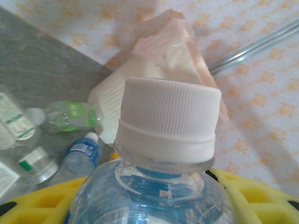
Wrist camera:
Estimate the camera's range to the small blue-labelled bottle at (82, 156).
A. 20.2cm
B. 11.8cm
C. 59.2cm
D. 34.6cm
D. 34.6cm
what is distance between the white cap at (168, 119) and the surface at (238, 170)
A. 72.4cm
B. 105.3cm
A. 72.4cm
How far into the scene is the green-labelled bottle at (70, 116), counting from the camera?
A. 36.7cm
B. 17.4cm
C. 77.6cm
A. 36.7cm
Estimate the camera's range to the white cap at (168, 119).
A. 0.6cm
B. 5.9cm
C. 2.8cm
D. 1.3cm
B. 5.9cm
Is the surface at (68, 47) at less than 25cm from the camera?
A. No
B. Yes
A. No
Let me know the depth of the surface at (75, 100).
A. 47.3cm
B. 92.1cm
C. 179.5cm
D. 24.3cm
A. 47.3cm
